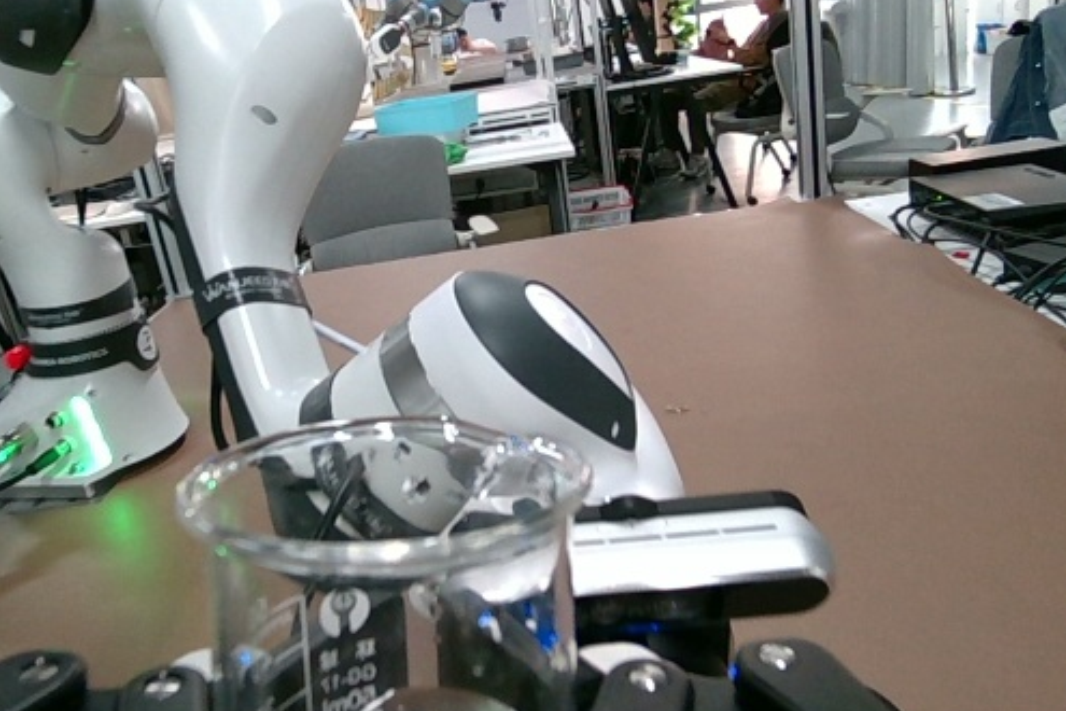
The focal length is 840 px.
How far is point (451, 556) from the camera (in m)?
0.10
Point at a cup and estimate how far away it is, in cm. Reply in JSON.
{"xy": [399, 656], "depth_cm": 9.5}
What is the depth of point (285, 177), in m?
0.45
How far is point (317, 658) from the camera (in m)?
0.10
